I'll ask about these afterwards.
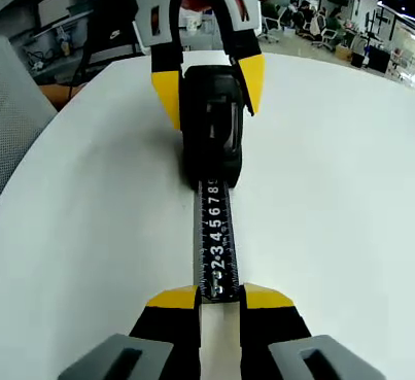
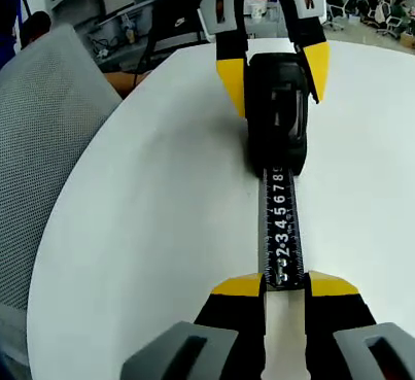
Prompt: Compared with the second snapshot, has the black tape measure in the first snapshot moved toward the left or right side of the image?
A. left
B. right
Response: A

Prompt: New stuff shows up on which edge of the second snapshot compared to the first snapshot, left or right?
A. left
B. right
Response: A

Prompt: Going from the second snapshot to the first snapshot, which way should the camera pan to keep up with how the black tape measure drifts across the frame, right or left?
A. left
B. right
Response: A

